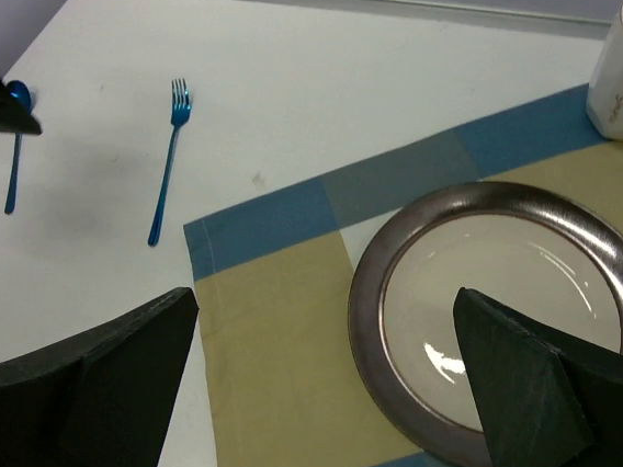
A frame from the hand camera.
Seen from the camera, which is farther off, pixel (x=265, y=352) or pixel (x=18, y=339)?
Pixel (x=18, y=339)
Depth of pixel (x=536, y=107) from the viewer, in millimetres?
412mm
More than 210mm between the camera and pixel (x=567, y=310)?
Yes
